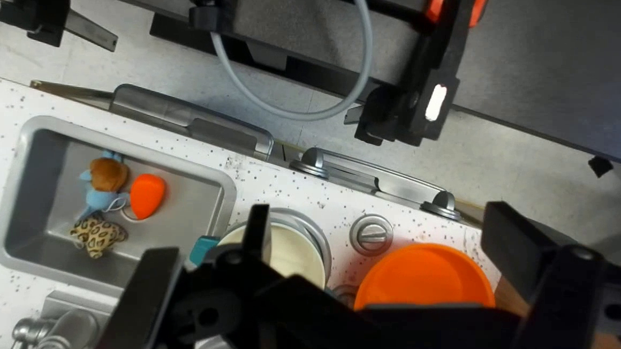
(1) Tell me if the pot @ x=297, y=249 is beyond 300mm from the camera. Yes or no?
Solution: Yes
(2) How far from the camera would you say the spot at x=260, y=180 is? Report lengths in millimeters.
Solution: 466mm
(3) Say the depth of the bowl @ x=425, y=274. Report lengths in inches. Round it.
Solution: 18in
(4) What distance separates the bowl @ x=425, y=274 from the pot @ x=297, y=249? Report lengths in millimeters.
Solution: 153mm
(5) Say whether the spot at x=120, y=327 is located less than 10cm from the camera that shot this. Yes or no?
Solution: Yes
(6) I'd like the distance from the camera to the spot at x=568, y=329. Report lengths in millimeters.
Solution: 74mm
